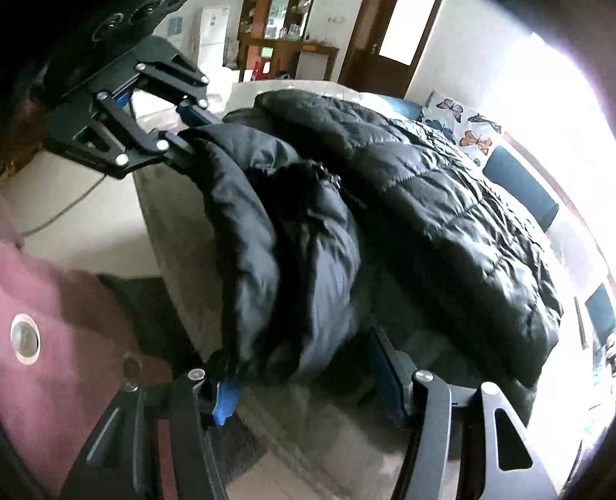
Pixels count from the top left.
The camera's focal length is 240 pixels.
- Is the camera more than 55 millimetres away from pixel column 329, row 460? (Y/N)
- Y
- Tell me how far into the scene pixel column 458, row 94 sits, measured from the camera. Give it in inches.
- about 44.3 inches
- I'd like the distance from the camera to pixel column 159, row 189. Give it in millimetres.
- about 229 millimetres
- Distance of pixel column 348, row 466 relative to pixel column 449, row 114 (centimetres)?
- about 177.8 centimetres
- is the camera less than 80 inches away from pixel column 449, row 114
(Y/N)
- Y
